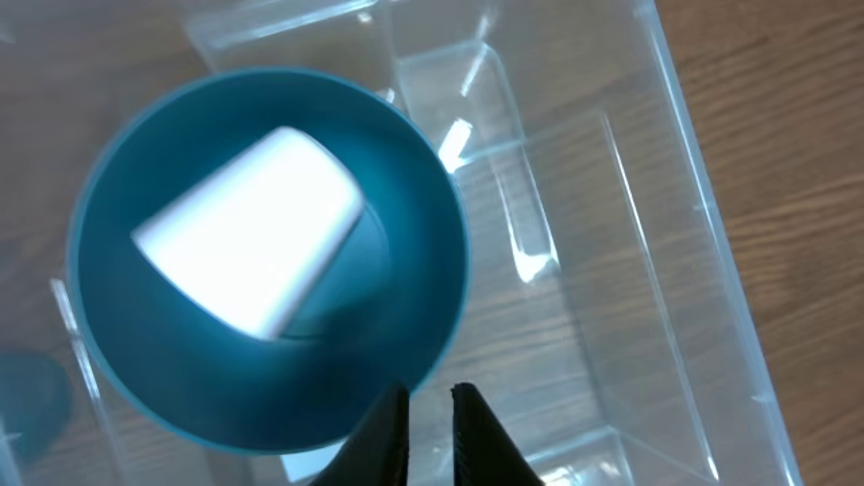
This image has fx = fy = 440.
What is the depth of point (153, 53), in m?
0.278
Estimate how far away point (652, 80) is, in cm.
18.6
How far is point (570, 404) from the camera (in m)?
0.303
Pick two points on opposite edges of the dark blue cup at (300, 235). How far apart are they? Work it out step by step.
Physical size ≈ 16.7 cm
Opposite edges: (103, 367), (432, 148)
Size in the image = √((432 - 103)² + (367 - 148)²) = 395 px
